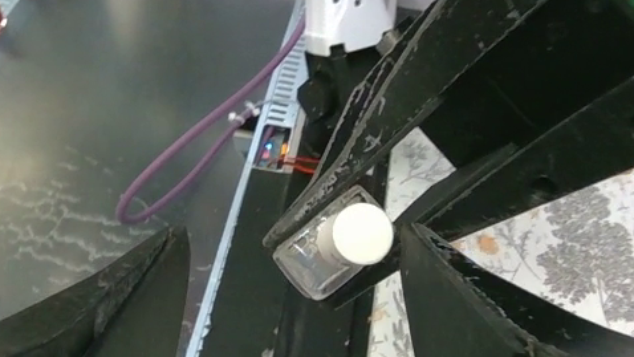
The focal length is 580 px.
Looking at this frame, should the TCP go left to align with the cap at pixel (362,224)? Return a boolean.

False

